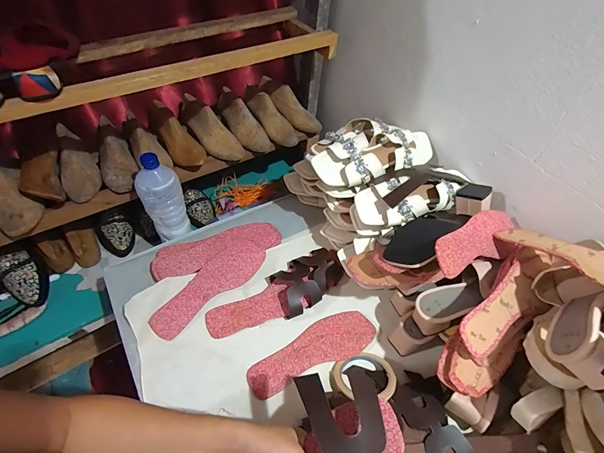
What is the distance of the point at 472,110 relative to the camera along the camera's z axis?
59.2 cm

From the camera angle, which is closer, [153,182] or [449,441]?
[449,441]

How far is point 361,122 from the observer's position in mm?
734

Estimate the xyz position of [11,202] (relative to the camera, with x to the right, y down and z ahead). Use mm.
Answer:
(-582, -48, 632)

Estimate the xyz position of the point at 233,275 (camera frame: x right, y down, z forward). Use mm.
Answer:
(-137, 98, 630)

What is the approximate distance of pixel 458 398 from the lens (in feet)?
1.599

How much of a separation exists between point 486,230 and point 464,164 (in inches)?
7.00

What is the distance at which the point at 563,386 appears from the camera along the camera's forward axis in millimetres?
389

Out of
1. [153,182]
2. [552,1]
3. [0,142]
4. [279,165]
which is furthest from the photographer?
[279,165]

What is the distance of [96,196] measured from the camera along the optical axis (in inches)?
27.08

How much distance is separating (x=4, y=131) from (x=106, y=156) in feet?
0.759

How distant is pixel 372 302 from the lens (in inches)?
25.35

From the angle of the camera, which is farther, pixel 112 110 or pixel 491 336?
pixel 112 110

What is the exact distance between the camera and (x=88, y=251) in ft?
2.559

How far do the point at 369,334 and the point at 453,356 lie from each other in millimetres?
170

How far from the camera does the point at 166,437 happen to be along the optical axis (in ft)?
1.118

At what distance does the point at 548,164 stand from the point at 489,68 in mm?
190

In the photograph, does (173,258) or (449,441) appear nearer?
(449,441)

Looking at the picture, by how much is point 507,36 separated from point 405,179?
0.264m

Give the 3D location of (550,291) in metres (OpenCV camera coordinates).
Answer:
(0.384, 0.100, 0.487)

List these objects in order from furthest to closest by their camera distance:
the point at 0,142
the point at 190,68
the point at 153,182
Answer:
the point at 0,142 → the point at 153,182 → the point at 190,68

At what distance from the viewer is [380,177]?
0.603m

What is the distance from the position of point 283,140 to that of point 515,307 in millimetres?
629
